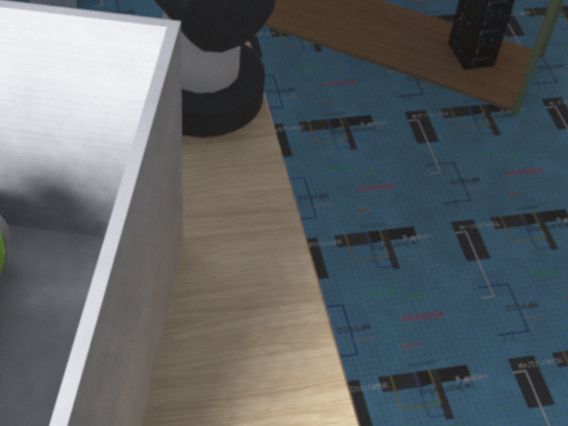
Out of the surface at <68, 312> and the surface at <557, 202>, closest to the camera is the surface at <68, 312>.
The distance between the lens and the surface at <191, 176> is 81.3 centimetres.
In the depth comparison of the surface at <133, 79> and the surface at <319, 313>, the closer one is the surface at <133, 79>.
